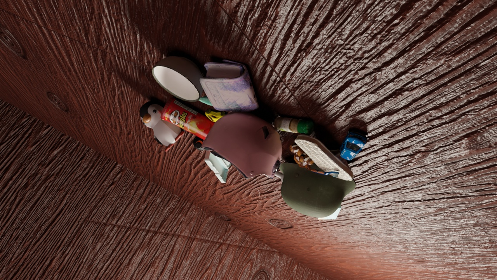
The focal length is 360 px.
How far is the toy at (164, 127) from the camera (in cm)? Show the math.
Opposite edges: (144, 103), (175, 142)
True size across the line of sight ~ 19.1 cm
Size in the image = sqrt((175 - 144)**2 + (142 - 103)**2) = 50 px
Distance = focal length * true size / size in the image = 360 * 19.1 / 50 = 137.5 cm
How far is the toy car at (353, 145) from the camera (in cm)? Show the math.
Opposite edges: (360, 131), (345, 159)
True size across the line of sight ~ 8.3 cm
Size in the image = sqrt((360 - 345)**2 + (159 - 131)**2) = 32 px
Distance = focal length * true size / size in the image = 360 * 8.3 / 32 = 93.4 cm
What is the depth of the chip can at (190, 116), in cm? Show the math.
Opposite edges: (163, 107), (209, 130)
True size across the line of sight ~ 18.3 cm
Size in the image = sqrt((209 - 163)**2 + (130 - 107)**2) = 51 px
Distance = focal length * true size / size in the image = 360 * 18.3 / 51 = 129.2 cm
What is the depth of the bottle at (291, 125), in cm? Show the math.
Opposite edges: (274, 123), (313, 128)
True size across the line of sight ~ 11.1 cm
Size in the image = sqrt((313 - 274)**2 + (128 - 123)**2) = 39 px
Distance = focal length * true size / size in the image = 360 * 11.1 / 39 = 102.5 cm
